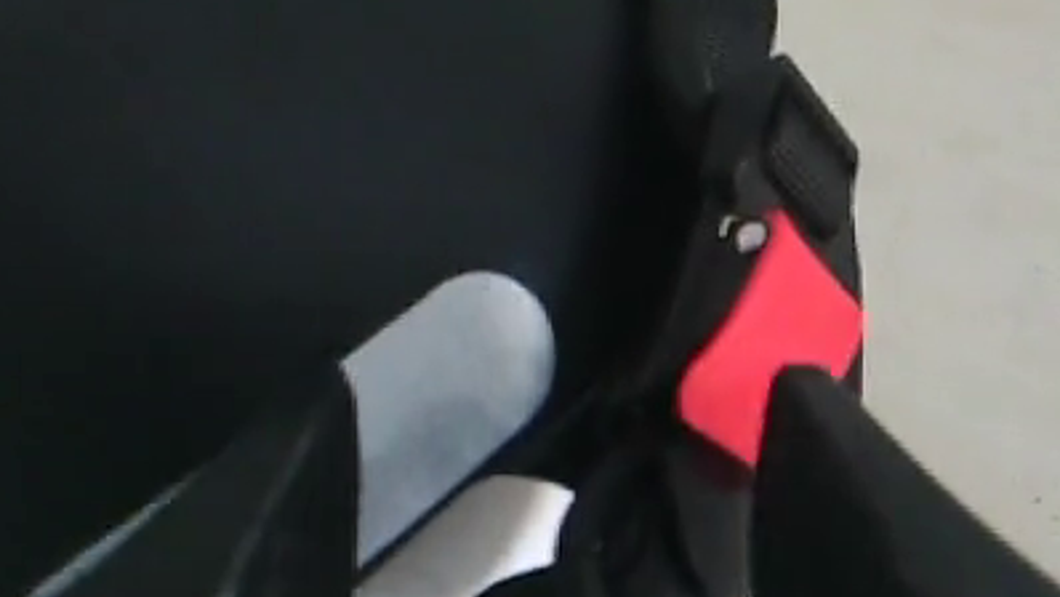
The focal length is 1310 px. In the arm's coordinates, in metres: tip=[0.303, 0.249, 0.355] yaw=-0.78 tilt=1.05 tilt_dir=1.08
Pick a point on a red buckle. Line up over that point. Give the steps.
Red buckle: pixel (797, 315)
Going straight down, the gripper lands at: (695, 557)
Error right in the picture ~ 0.014 m
Error up in the picture ~ 0.027 m
Picture right, in the arm's axes = (cos(yaw), sin(yaw)) = (cos(-0.78), sin(-0.78)) = (0.711, -0.703)
Picture up, in the arm's axes = (-sin(yaw), cos(yaw)) = (0.703, 0.711)
Move = error right * picture right + error up * picture up = 0.014 * (0.711, -0.703) + 0.027 * (0.703, 0.711) = (0.029, 0.009) m
New position = tip + move = (0.303, 0.249) + (0.029, 0.009) = (0.332, 0.258) m
Length of the move = sqrt(0.029**2 + 0.009**2) = 0.030 m
Lined up to begin with (within 0.02 m)? 0.030 >= 0.02, so no
